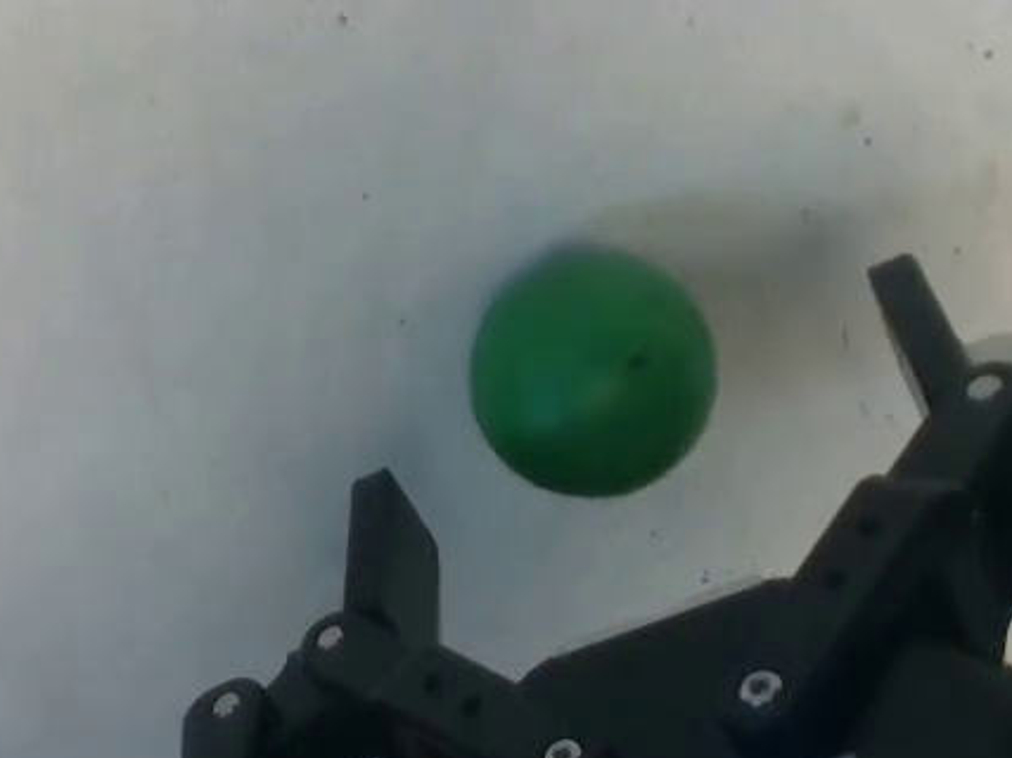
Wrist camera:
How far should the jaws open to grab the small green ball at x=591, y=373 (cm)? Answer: 4.3 centimetres
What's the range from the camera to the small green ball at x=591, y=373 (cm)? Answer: 23.8 centimetres
